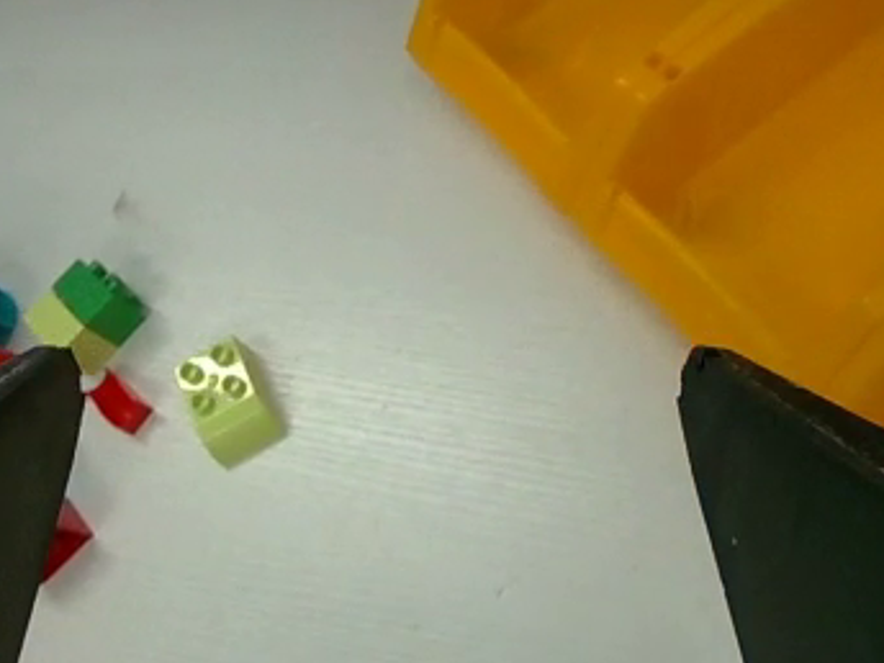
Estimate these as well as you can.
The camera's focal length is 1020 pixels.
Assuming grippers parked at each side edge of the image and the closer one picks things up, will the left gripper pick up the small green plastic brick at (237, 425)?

yes

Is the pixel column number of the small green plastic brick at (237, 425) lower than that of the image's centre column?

yes

